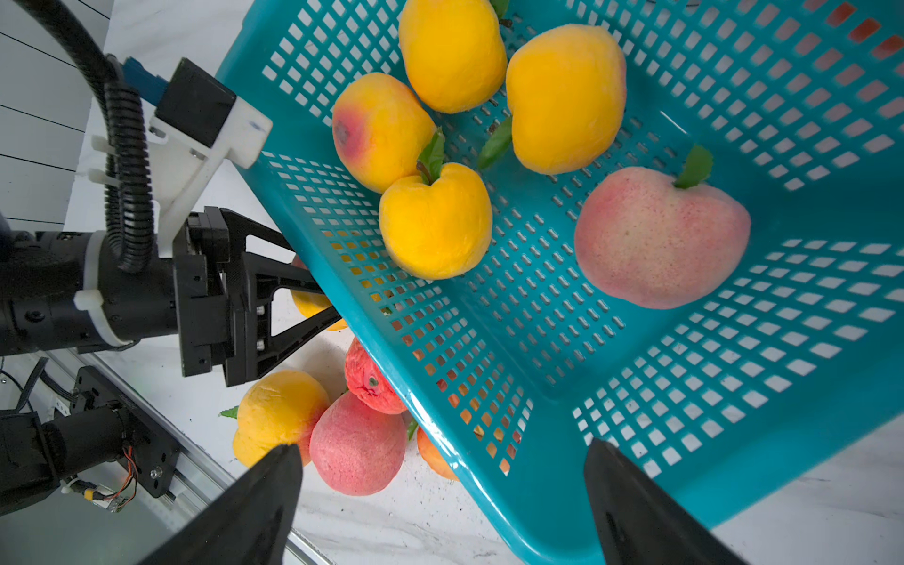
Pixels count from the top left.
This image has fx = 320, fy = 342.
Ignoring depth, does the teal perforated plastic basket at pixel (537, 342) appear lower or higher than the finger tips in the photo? higher
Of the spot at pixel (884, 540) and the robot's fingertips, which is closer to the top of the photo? the robot's fingertips
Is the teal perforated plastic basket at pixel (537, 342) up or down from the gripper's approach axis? down
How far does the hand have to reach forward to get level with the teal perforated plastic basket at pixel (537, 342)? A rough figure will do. 14 cm
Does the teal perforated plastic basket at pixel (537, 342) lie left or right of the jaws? right
